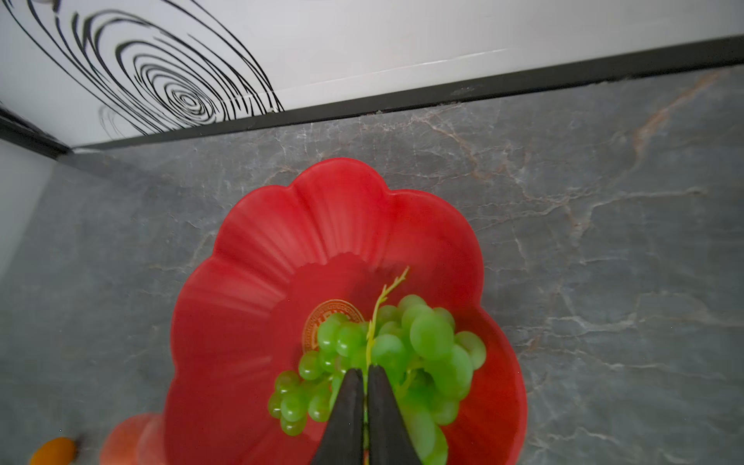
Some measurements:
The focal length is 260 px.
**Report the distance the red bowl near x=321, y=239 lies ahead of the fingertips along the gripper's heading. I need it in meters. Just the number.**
0.151

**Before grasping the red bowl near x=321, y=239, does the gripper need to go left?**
yep

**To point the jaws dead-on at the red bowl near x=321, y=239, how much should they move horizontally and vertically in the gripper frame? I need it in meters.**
left: 0.036 and down: 0.027

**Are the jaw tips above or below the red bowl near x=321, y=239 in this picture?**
below

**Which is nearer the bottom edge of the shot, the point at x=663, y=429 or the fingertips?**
the point at x=663, y=429

